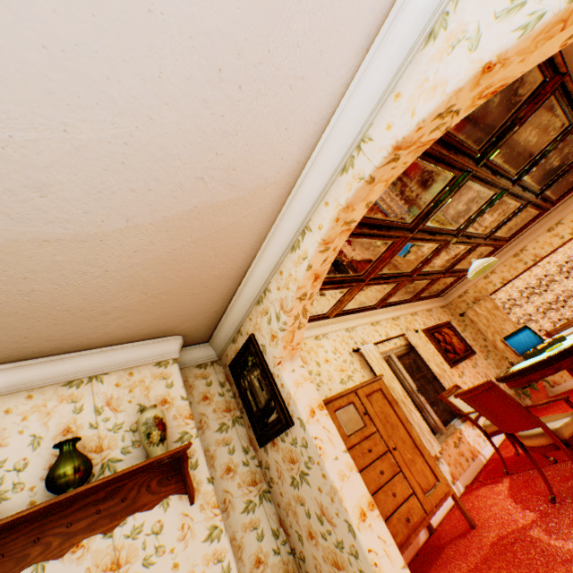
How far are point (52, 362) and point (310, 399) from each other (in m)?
2.37

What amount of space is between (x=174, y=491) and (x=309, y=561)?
55.8 inches

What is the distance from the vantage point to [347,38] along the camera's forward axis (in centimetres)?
160

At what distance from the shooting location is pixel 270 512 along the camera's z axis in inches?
117

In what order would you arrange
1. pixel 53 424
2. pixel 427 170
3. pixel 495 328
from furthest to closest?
pixel 495 328, pixel 427 170, pixel 53 424

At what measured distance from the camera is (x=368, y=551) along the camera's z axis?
6.95ft

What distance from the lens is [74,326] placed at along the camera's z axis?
2.44m

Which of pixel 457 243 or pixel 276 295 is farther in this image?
pixel 457 243

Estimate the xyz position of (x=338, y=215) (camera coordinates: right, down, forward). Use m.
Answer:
(0.39, -0.53, 2.12)

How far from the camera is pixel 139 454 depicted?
2.52 meters

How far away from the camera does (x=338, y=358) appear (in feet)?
16.0

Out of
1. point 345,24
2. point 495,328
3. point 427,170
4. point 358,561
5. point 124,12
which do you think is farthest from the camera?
point 495,328

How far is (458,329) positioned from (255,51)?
26.7 ft

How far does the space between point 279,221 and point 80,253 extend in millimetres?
1471

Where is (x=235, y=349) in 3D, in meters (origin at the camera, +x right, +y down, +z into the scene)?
(-0.61, 0.77, 3.48)

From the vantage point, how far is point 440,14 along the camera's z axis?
58.4 inches

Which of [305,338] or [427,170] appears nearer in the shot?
[427,170]

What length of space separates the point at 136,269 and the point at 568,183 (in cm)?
729

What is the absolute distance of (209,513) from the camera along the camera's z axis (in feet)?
8.13

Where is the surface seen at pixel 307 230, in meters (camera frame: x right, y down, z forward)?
(0.17, -0.46, 2.37)

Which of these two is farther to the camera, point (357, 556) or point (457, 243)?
point (457, 243)

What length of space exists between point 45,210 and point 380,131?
6.65 feet

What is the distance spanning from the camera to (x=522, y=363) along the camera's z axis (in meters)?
3.84
